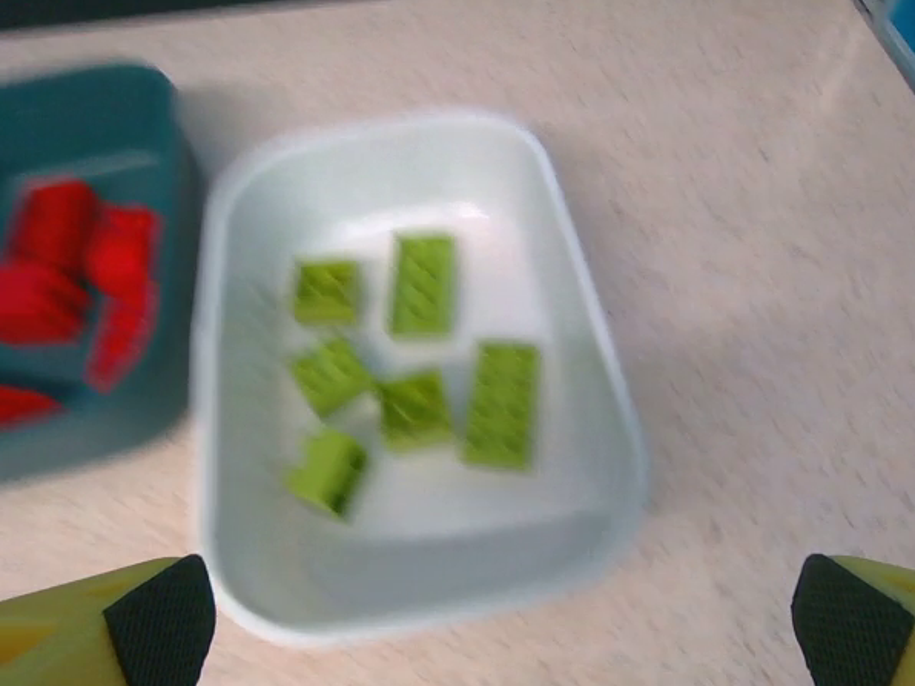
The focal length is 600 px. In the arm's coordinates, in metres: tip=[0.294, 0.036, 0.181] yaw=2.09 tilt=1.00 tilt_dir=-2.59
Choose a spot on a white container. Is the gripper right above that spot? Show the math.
White container: pixel (449, 542)
Going straight down, the gripper lands at: (525, 672)
Gap right in the image ≈ -0.032 m
Gap up in the image ≈ 0.051 m
Image right, in the arm's axes = (cos(yaw), sin(yaw)) = (cos(2.09), sin(2.09)) = (-0.496, 0.868)
Image up, in the arm's axes = (-sin(yaw), cos(yaw)) = (-0.868, -0.496)
Move = gap right * image right + gap up * image up = -0.032 * (-0.496, 0.868) + 0.051 * (-0.868, -0.496) = (-0.028, -0.053) m
Target = tip + move = (0.294, 0.036) + (-0.028, -0.053) = (0.266, -0.017) m
Length of the move = sqrt((-0.028)^2 + (-0.053)^2) = 0.060 m
Lined up (within 0.02 m)? 0.060 >= 0.02, so no
